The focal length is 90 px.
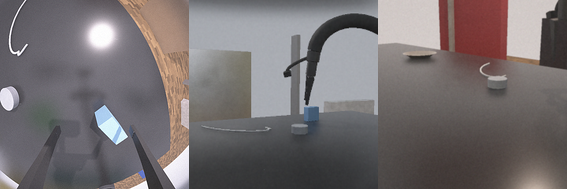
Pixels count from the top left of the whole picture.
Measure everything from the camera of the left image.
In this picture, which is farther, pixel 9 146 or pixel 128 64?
pixel 9 146

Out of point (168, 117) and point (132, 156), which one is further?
point (132, 156)

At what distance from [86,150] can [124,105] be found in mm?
170

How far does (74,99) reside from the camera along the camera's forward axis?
7.78 inches

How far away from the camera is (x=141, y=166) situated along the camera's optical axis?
301mm

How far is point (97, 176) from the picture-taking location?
0.282 meters

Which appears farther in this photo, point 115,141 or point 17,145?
point 17,145

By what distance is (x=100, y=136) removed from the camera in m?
0.228

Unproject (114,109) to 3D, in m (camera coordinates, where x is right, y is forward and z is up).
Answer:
(0.047, 0.213, -0.036)

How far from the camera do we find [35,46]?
0.160 metres

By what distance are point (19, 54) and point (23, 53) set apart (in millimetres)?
11

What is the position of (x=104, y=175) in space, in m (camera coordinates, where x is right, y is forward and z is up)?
(0.045, 0.284, -0.343)

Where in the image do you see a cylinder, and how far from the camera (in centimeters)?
(9,98), 15.4 centimeters

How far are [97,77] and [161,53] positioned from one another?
1422 millimetres

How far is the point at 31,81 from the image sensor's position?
17.8 centimetres

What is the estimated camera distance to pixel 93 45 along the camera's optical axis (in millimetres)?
176

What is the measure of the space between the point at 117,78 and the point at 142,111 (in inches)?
4.60

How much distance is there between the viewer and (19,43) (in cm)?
15.1

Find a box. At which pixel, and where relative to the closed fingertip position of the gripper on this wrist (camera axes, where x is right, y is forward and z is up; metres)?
(110, 125), offset (0.026, 0.027, -0.003)
